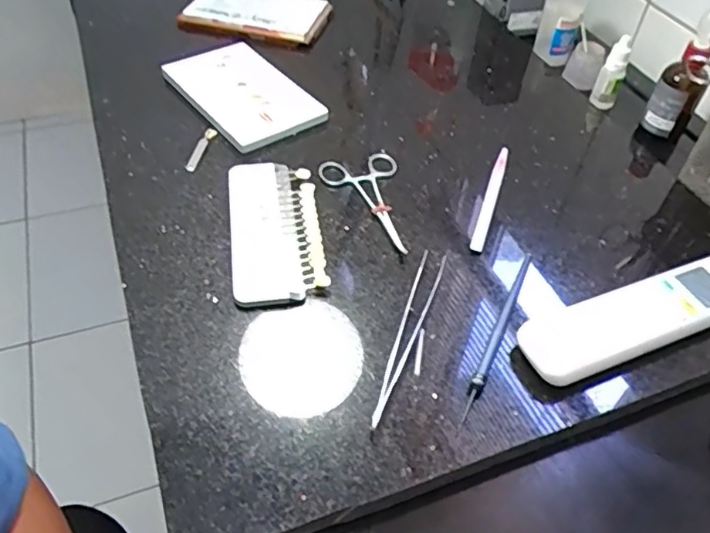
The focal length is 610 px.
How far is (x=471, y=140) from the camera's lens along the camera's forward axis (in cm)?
56.1

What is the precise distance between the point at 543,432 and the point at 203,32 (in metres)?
0.552

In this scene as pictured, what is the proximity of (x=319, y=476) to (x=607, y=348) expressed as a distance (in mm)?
199

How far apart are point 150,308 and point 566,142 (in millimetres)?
400

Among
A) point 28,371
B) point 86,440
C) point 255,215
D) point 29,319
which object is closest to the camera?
point 255,215

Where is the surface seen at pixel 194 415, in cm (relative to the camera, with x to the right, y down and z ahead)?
(-9.6, 8.9, 36.2)

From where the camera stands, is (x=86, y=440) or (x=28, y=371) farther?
(x=86, y=440)

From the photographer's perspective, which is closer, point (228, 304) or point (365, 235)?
point (228, 304)

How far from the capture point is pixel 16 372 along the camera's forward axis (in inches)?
53.09

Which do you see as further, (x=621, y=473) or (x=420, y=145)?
(x=420, y=145)

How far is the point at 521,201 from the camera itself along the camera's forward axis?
0.509 m

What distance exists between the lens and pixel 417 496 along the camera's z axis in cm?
35.6

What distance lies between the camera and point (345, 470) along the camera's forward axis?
34.5 centimetres

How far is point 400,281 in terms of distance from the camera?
0.441 metres

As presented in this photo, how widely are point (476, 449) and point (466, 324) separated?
0.092 meters

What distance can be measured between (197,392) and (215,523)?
0.082 metres

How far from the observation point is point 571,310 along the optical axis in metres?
0.414

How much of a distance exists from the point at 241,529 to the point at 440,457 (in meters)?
0.118

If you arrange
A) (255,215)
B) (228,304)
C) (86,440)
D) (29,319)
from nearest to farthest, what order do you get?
(228,304), (255,215), (86,440), (29,319)

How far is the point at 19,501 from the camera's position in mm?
352

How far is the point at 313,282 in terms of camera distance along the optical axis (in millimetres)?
429

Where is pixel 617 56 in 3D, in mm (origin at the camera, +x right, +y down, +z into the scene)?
(267, -213, 615)

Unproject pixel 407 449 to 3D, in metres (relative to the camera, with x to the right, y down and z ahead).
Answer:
(0.031, 0.107, 0.355)
